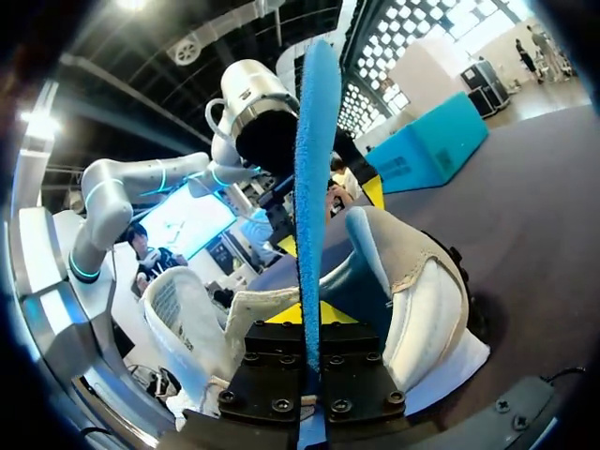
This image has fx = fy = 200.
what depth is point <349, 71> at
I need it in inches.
226.0 inches
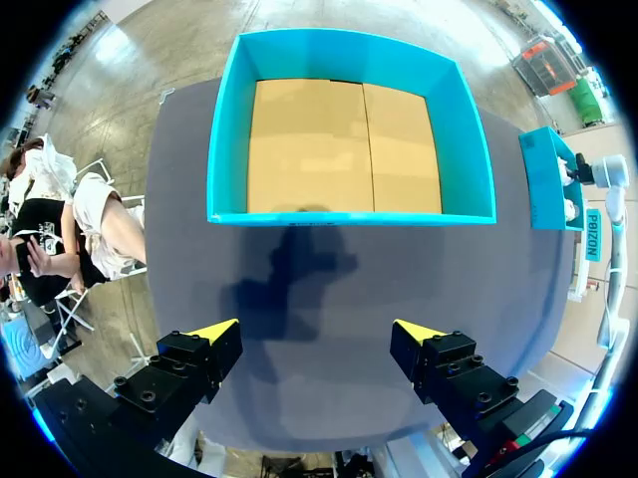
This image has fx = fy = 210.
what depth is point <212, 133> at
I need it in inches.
7.5 inches
